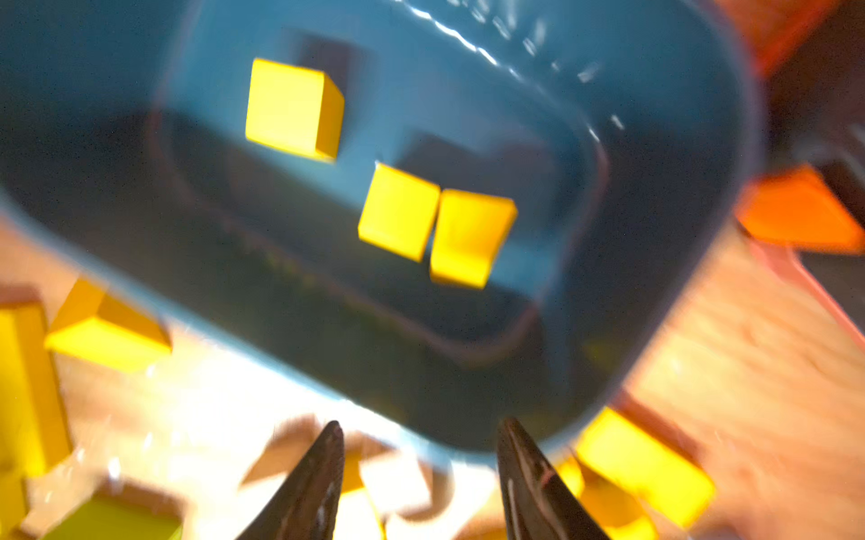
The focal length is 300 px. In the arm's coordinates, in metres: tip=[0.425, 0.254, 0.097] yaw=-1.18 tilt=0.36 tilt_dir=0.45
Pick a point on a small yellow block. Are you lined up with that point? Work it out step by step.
Small yellow block: at (475, 218)
Going straight down, the gripper lands at: (428, 364)
Offset right in the picture ≈ 0.020 m
Offset up in the picture ≈ 0.065 m
Picture right, in the arm's axes = (cos(yaw), sin(yaw)) = (cos(-1.18), sin(-1.18)) = (0.381, -0.925)
Picture up, in the arm's axes = (-sin(yaw), cos(yaw)) = (0.925, 0.381)
Move = offset right × picture right + offset up × picture up = 0.020 × (0.381, -0.925) + 0.065 × (0.925, 0.381) = (0.068, 0.006) m
New position = tip + move = (0.425, 0.254) + (0.068, 0.006) = (0.493, 0.260) m
Length of the move = √(0.068² + 0.006²) = 0.068 m
Lined up (within 0.02 m)? 0.068 ≥ 0.02, so no
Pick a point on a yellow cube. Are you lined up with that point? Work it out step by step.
Yellow cube: at (401, 207)
Going straight down, the gripper lands at: (428, 364)
Offset right in the picture ≈ -0.012 m
Offset up in the picture ≈ 0.070 m
Picture right, in the arm's axes = (cos(yaw), sin(yaw)) = (cos(-1.18), sin(-1.18)) = (0.381, -0.925)
Picture up, in the arm's axes = (-sin(yaw), cos(yaw)) = (0.925, 0.381)
Move = offset right × picture right + offset up × picture up = -0.012 × (0.381, -0.925) + 0.070 × (0.925, 0.381) = (0.060, 0.038) m
New position = tip + move = (0.425, 0.254) + (0.060, 0.038) = (0.485, 0.292) m
Length of the move = √(0.060² + 0.038²) = 0.071 m
Lined up (within 0.02 m)? 0.071 ≥ 0.02, so no
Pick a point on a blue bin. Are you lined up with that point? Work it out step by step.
Blue bin: at (587, 109)
Going straight down, the gripper lands at: (428, 364)
Offset right in the picture ≈ 0.078 m
Offset up in the picture ≈ 0.116 m
Picture right, in the arm's axes = (cos(yaw), sin(yaw)) = (cos(-1.18), sin(-1.18)) = (0.381, -0.925)
Picture up, in the arm's axes = (-sin(yaw), cos(yaw)) = (0.925, 0.381)
Move = offset right × picture right + offset up × picture up = 0.078 × (0.381, -0.925) + 0.116 × (0.925, 0.381) = (0.137, -0.028) m
New position = tip + move = (0.425, 0.254) + (0.137, -0.028) = (0.562, 0.226) m
Length of the move = √(0.137² + (-0.028)²) = 0.140 m
Lined up (within 0.02 m)? 0.140 ≥ 0.02, so no
